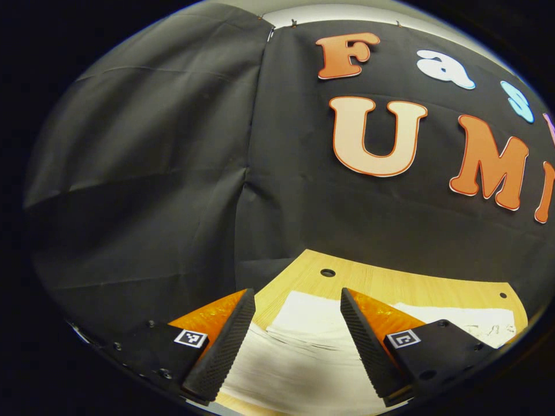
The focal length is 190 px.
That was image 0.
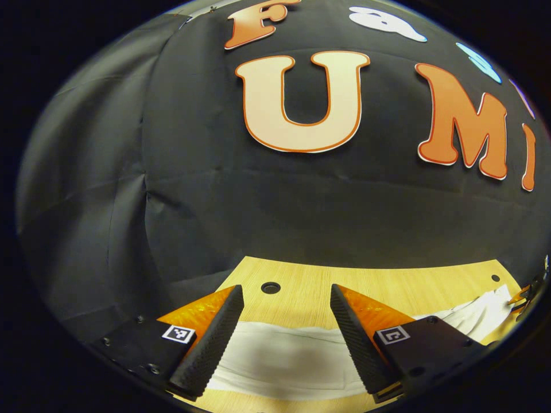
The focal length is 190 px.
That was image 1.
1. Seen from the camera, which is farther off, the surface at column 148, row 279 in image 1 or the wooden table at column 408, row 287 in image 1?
surface at column 148, row 279 in image 1
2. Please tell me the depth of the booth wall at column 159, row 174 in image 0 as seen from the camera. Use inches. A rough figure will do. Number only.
20
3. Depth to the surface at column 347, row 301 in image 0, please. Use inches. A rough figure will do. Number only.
5
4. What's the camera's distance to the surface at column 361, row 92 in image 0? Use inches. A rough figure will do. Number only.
20
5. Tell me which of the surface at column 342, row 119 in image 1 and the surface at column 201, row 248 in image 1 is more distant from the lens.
surface at column 201, row 248 in image 1
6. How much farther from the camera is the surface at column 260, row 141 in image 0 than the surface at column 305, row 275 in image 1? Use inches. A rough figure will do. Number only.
7
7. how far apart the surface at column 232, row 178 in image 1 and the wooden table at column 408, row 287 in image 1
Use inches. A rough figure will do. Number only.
26
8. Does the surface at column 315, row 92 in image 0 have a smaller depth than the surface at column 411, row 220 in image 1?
no
